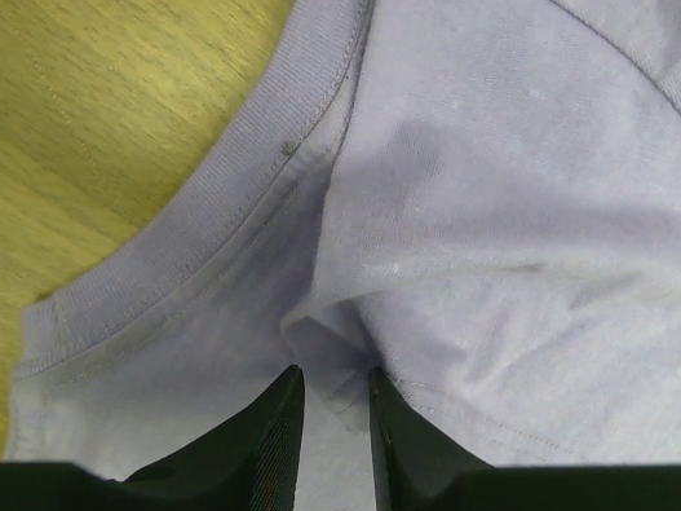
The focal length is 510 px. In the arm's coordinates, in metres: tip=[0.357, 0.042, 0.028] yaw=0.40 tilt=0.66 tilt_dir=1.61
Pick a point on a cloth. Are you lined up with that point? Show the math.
Cloth: pixel (511, 217)
Spot straight below the gripper: (323, 363)
Gap right in the picture ≈ 0.059 m
Gap up in the picture ≈ 0.045 m
Picture right, in the arm's axes = (cos(yaw), sin(yaw)) = (cos(0.40), sin(0.40)) = (0.921, 0.389)
Picture up, in the arm's axes = (-sin(yaw), cos(yaw)) = (-0.389, 0.921)
Move = gap right × picture right + gap up × picture up = 0.059 × (0.921, 0.389) + 0.045 × (-0.389, 0.921) = (0.037, 0.064) m
Goal = tip + move = (0.357, 0.042) + (0.037, 0.064) = (0.394, 0.106) m
Length of the move = √(0.037² + 0.064²) = 0.074 m
Lined up (within 0.02 m)? 0.074 ≥ 0.02, so no
